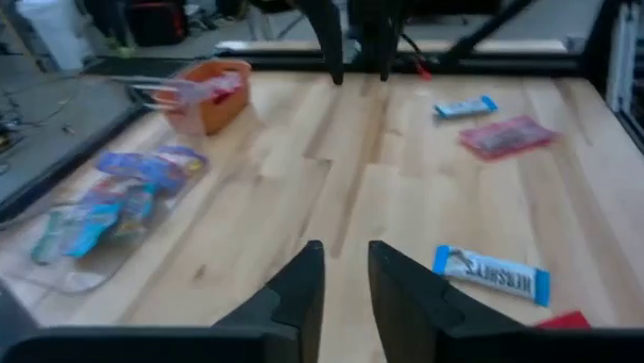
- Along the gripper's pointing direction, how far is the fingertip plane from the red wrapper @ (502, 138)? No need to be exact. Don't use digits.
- Thirty-five centimetres
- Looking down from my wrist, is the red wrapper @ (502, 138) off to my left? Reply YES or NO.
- NO
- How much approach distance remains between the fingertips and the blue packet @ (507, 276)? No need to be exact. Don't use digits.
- Fifteen centimetres
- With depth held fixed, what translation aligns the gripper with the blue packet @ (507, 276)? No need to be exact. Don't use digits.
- Fifteen centimetres to the right; eleven centimetres down
